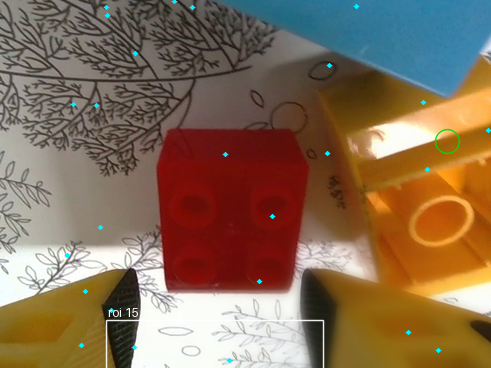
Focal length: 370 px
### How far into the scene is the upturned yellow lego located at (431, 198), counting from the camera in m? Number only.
0.075

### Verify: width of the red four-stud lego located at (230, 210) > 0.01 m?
yes

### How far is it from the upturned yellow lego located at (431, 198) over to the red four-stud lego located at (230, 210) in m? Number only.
0.042

